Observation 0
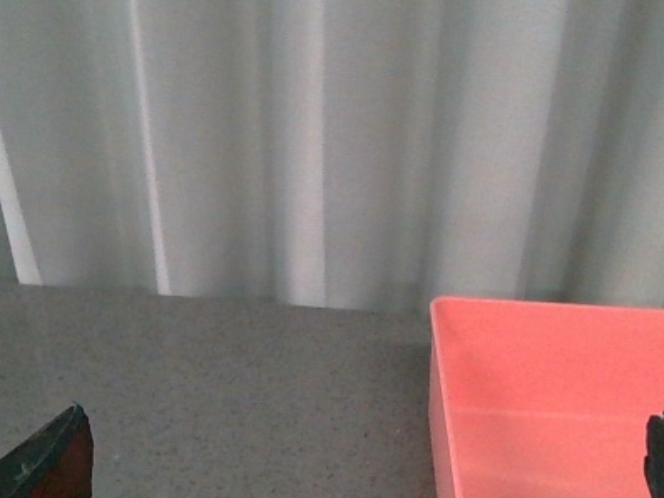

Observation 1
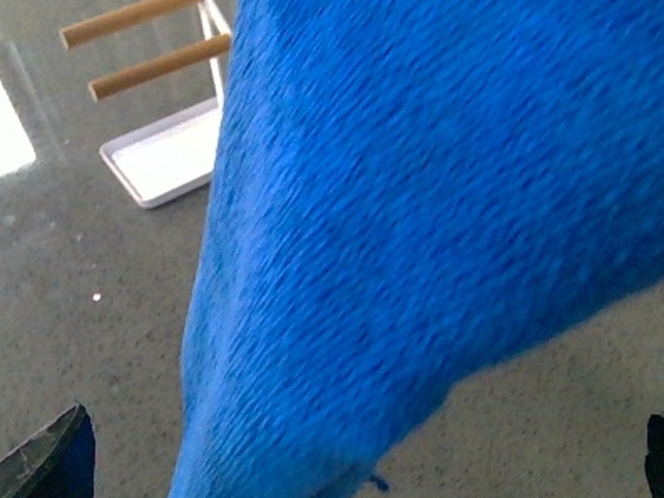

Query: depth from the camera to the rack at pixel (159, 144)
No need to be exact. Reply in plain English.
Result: Roughly 65 cm from the viewpoint.
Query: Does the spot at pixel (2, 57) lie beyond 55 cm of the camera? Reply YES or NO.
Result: YES
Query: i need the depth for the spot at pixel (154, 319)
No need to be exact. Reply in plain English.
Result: I'd say 48 cm.
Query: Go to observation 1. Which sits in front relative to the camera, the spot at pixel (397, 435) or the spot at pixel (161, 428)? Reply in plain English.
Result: It's the spot at pixel (397, 435).
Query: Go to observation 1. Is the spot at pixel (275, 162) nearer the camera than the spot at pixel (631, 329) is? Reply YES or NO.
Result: YES
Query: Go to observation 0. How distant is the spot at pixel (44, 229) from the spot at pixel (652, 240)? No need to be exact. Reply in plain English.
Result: My estimate is 61 cm.
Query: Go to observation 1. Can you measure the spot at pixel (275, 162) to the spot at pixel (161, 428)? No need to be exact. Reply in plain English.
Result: My estimate is 36 cm.
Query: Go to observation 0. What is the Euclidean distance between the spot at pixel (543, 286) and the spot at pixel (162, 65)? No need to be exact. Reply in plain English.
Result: Just about 43 cm.
